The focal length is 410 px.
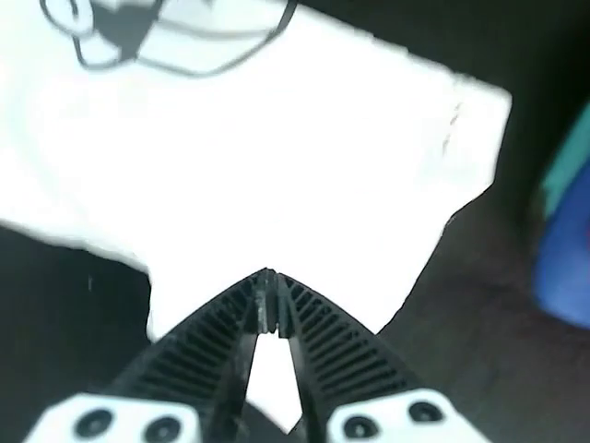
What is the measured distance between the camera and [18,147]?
8.70 inches

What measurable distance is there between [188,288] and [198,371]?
160mm

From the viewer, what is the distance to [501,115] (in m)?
0.222

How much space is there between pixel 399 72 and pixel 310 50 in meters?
0.048

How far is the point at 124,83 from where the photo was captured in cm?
21.4

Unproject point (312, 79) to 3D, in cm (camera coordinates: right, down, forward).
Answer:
(0.5, -7.3, 21.5)

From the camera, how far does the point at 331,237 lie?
0.237 m

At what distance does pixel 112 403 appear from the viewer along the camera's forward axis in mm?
76

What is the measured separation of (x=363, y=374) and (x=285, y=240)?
15.1 centimetres

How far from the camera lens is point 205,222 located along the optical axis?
0.233 metres

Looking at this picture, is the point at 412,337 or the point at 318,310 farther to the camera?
the point at 412,337

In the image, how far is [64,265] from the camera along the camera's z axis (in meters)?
0.238

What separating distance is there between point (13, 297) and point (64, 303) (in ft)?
0.097

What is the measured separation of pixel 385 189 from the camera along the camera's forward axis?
231mm

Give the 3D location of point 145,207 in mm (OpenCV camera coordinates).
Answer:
(-87, -8, 230)

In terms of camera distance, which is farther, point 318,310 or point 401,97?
point 401,97

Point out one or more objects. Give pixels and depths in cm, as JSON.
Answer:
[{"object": "white shirt", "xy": [277, 138], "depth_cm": 22.2}]
